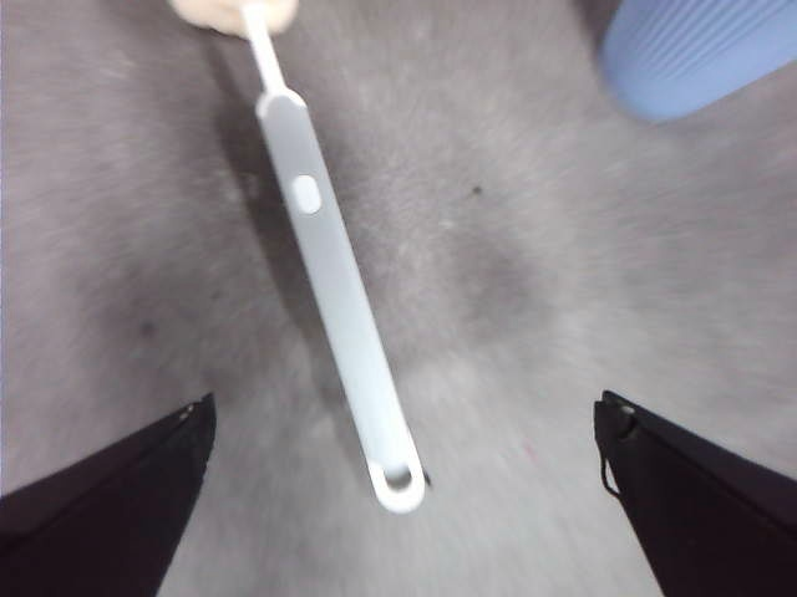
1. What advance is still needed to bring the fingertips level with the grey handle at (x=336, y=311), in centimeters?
8.9cm
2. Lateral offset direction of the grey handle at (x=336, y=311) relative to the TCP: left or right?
left
